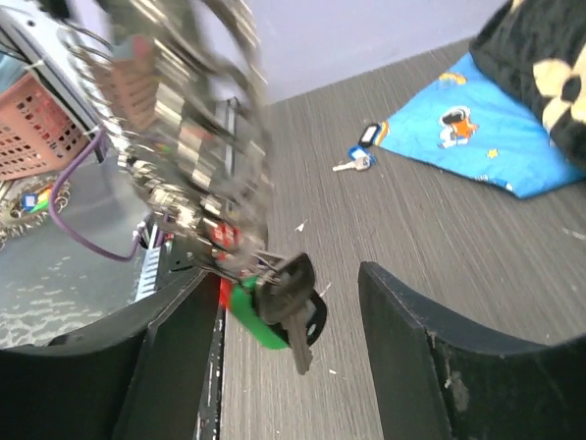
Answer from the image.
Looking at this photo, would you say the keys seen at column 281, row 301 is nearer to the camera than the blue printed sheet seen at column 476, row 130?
yes
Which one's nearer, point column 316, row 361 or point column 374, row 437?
That's point column 374, row 437.
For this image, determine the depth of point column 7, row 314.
It's roughly 0.567 m from the lens.
